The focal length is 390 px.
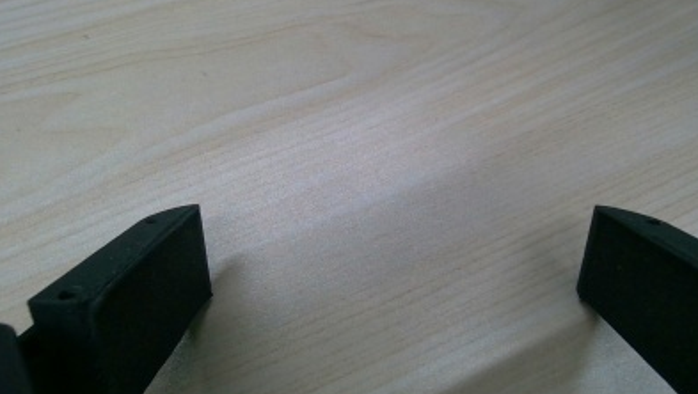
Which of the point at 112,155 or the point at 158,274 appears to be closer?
the point at 158,274

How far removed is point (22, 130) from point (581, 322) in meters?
0.146

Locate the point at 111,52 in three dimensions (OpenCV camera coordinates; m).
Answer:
(-0.071, -0.043, 0.116)

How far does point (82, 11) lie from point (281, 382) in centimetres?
12.6

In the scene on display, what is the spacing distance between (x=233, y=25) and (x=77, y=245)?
0.249 ft

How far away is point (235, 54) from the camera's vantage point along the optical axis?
116 mm

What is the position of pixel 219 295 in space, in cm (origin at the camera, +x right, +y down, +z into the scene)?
(-2.8, 2.1, 8.4)

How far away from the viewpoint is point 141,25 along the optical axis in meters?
0.121

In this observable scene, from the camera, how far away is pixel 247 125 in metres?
0.105

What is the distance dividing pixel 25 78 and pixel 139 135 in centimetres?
4.1

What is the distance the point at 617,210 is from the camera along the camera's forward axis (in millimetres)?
72

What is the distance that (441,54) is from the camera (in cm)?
11.5

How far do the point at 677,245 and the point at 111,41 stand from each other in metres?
0.148

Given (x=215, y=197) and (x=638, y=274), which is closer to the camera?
(x=638, y=274)

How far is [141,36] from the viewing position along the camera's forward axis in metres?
0.119

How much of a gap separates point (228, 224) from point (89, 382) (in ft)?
0.153

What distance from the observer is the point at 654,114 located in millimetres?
108

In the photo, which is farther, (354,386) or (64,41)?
(64,41)

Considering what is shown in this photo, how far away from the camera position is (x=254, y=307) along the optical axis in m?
0.087

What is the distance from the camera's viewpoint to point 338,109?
0.353 feet

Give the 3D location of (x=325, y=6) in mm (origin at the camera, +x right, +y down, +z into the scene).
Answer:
(-7, -61, 123)
